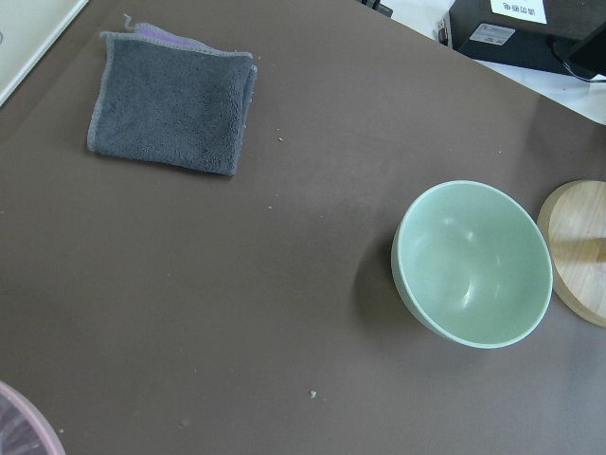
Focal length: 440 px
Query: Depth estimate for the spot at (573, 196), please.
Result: About 440 millimetres from the camera.
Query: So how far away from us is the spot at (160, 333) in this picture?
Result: Approximately 334 millimetres.
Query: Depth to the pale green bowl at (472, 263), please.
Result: Roughly 390 millimetres from the viewpoint.
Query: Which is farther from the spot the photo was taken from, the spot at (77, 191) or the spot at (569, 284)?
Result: The spot at (569, 284), I'd say.
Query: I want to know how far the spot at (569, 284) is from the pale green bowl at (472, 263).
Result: Roughly 102 millimetres.
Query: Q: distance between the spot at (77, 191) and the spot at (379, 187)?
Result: About 260 millimetres.
